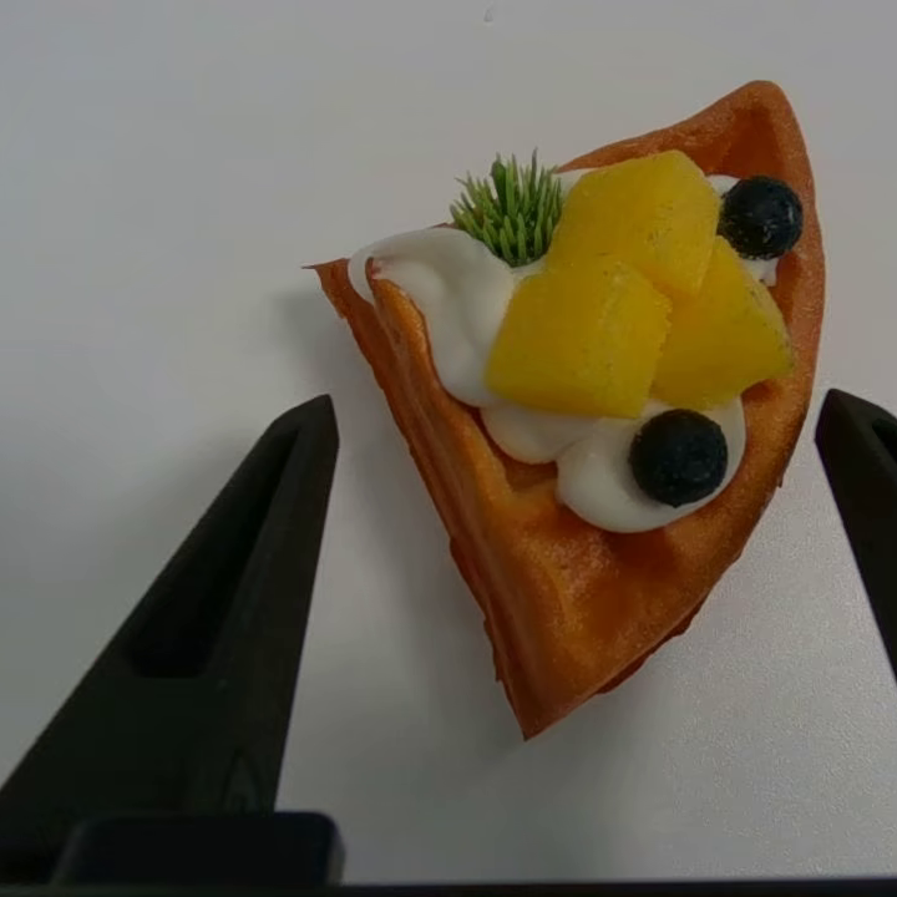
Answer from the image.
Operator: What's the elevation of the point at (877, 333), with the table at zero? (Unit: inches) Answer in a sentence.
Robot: The point at (877, 333) is 0.0 inches above the table.
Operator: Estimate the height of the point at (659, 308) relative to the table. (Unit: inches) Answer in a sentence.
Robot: The point at (659, 308) is 2.1 inches above the table.
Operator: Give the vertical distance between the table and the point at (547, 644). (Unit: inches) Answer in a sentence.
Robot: Measured up from the table, the point at (547, 644) is at 1.4 inches.
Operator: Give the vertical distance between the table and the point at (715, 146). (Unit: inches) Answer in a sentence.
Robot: Relative to the table, the height of the point at (715, 146) is 1.4 inches.
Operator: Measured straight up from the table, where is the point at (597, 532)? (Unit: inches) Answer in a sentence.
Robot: Relative to the table, the height of the point at (597, 532) is 1.4 inches.
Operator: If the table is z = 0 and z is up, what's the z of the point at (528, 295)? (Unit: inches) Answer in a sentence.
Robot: Measured up from the table, the point at (528, 295) is at 2.0 inches.
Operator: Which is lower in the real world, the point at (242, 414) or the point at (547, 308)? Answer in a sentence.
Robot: Of the point at (242, 414) and the point at (547, 308), the point at (242, 414) is lower.
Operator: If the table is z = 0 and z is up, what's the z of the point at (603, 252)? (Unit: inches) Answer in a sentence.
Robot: Measured up from the table, the point at (603, 252) is at 2.2 inches.
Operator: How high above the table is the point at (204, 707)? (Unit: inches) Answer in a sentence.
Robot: Measured up from the table, the point at (204, 707) is at 3.2 inches.
